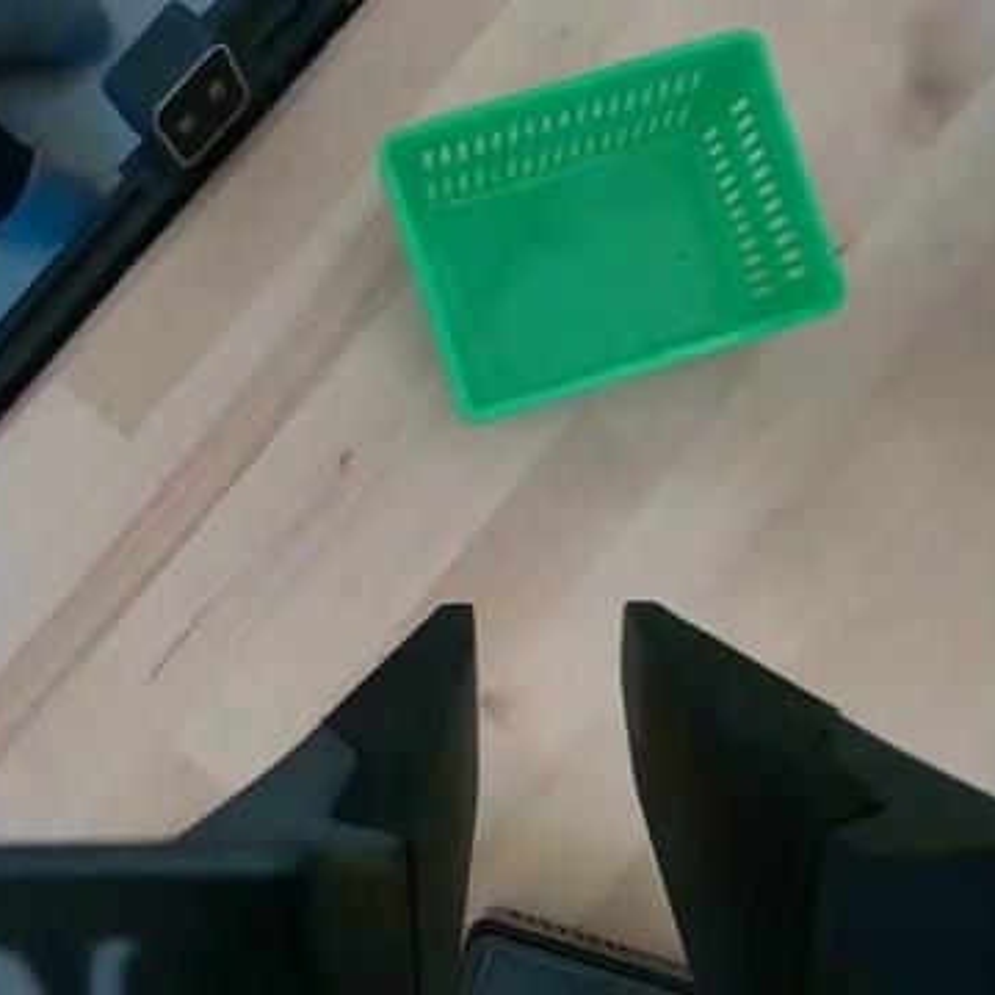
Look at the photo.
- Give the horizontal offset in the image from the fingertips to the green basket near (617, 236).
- Estimate: 5.4cm right.
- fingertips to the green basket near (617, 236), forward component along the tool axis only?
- Roughly 31.5cm.
